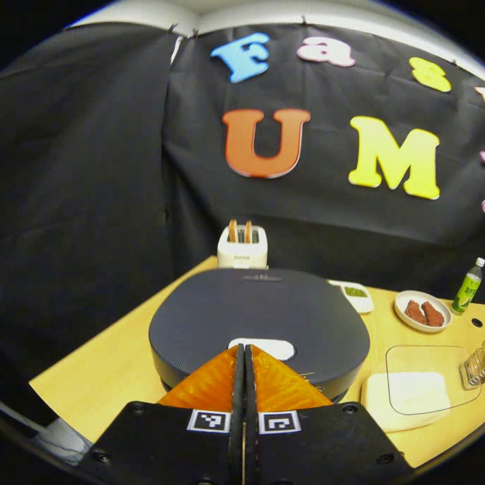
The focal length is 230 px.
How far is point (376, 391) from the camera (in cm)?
25.8
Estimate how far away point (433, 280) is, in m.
0.67
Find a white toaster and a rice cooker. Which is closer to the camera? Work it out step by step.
White toaster: at (242, 246), depth: about 51.8 cm
Rice cooker: at (258, 318), depth: about 19.4 cm
Comparison: 19.4 < 51.8
Answer: rice cooker
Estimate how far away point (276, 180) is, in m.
0.73
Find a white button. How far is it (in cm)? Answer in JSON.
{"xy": [270, 346], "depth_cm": 15.9}
